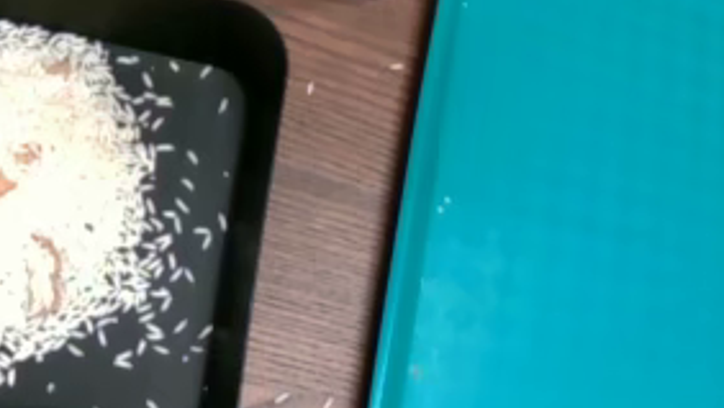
> Tell me how far into the scene the spot at (632, 337) sits, measured from the camera. I need it in mm. Say it as you would aloud.
Three hundred sixty-seven millimetres
> Find the distance between the spot at (345, 332) and the camera. I need it in mm. Say it as you would aloud.
Three hundred thirty-eight millimetres
> What's the distance to the spot at (501, 127) from the camera position (mm)? Say it as you would aloud.
Three hundred seventy-nine millimetres
> depth of the spot at (222, 109)
I need it in mm. Say it as you would aloud.
Three hundred forty-six millimetres
> Tell me the distance between the spot at (242, 114) and the spot at (247, 273). I need it in mm. Say it as you would aloud.
Sixty-nine millimetres
> is the camera less than 680 millimetres away from the spot at (473, 198)
Yes
